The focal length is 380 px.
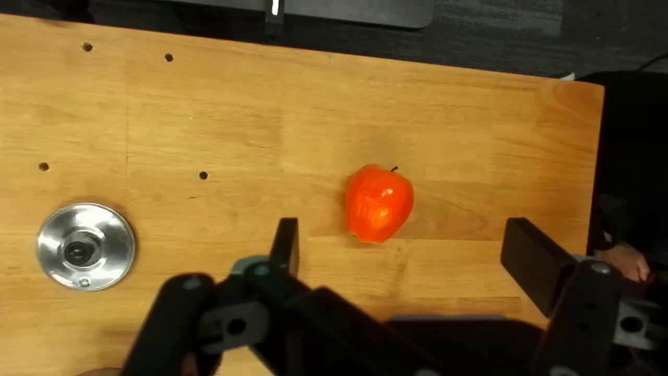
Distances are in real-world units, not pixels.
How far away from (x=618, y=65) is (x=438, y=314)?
1.368m

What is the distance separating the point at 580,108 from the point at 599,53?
108.9 cm

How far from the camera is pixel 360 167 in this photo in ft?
1.517

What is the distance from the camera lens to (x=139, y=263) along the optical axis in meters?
0.426

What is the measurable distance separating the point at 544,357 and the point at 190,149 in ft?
1.354

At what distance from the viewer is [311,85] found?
0.446 metres

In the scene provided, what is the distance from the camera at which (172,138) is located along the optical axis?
42.1cm

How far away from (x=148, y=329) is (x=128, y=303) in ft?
1.304

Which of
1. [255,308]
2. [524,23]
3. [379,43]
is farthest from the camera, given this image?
[524,23]

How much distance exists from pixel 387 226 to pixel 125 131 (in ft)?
0.979

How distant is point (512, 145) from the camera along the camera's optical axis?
19.55 inches

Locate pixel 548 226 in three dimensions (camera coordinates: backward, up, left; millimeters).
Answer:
(-514, -49, -285)

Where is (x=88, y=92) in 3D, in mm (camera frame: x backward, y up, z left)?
(-403, 103, 259)

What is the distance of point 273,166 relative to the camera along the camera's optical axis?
44.3 cm

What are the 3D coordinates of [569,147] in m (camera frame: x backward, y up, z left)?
(-0.512, 0.057, -0.312)

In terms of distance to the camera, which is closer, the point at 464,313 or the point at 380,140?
the point at 380,140

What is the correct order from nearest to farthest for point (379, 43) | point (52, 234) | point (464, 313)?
point (52, 234)
point (464, 313)
point (379, 43)

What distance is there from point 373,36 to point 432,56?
206mm

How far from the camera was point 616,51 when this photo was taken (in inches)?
53.38

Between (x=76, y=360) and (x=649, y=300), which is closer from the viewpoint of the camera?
(x=649, y=300)

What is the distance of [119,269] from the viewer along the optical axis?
41.0 cm

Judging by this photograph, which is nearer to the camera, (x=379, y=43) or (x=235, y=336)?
(x=235, y=336)

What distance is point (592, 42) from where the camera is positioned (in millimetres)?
1334
